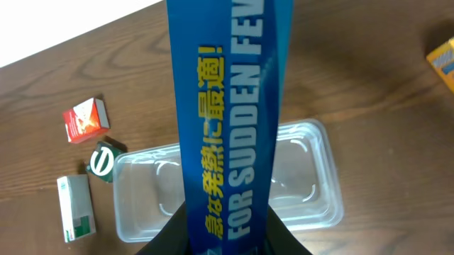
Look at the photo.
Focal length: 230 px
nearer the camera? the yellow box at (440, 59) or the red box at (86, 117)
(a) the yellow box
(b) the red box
a
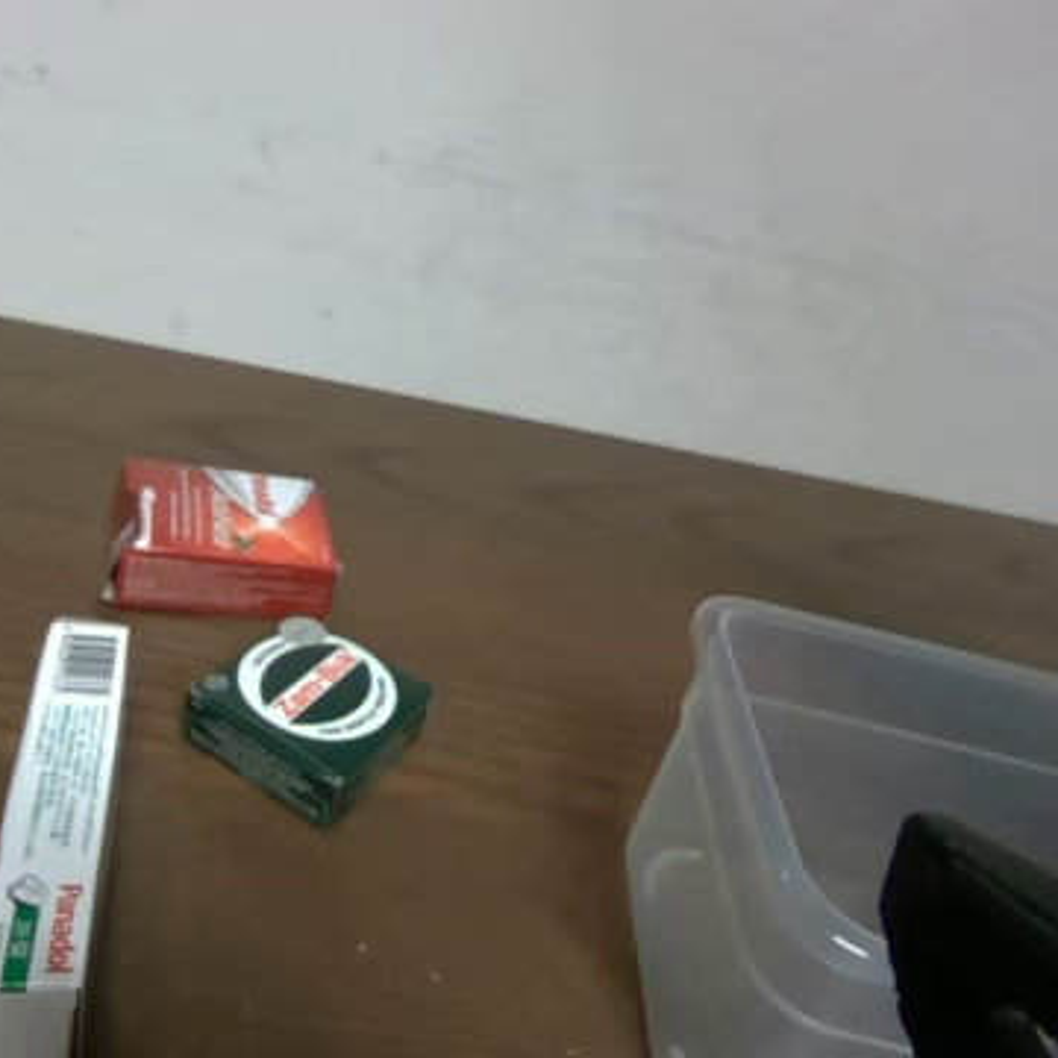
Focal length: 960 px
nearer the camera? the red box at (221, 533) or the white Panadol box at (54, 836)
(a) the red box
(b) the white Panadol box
b
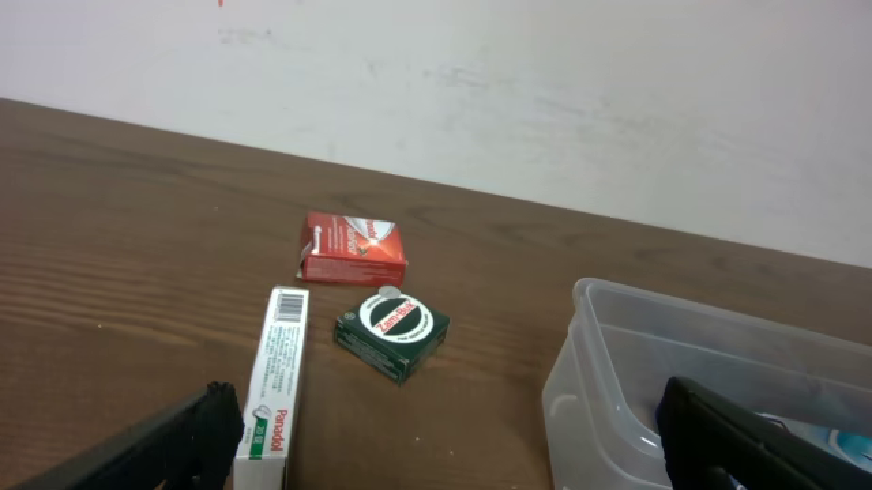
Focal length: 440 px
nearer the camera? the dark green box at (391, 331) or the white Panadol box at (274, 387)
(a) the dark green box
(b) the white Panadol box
b
